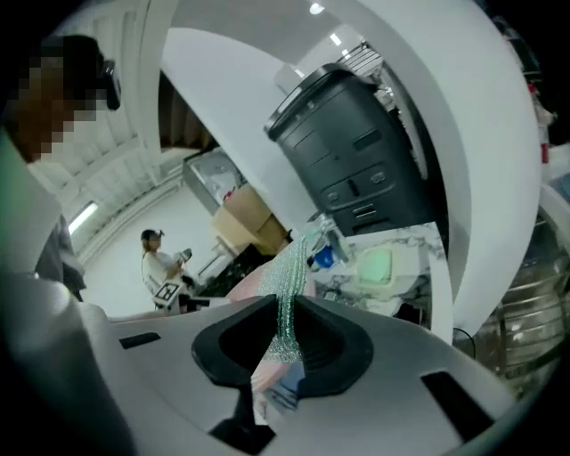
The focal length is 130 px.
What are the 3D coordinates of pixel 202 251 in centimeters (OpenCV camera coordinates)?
(-193.4, 53.4, 282.3)

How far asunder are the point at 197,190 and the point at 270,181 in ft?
4.236

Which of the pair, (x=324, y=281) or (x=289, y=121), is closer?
(x=324, y=281)

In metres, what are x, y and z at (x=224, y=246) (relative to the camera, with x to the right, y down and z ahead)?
(-0.570, 0.165, 1.193)

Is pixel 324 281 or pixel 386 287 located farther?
pixel 324 281

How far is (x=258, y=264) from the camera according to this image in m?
0.876

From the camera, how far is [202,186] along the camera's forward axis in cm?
138.1

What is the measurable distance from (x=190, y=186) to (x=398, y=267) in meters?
2.196

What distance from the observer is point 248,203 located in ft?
2.663

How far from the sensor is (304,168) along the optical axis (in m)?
0.653

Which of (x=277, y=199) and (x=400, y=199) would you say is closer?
(x=400, y=199)

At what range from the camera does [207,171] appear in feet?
4.599

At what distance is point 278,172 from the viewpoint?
2.848 feet

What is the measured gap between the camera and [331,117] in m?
0.432

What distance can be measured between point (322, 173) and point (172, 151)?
8.413 ft

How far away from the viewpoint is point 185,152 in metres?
2.007

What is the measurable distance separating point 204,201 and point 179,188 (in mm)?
1994
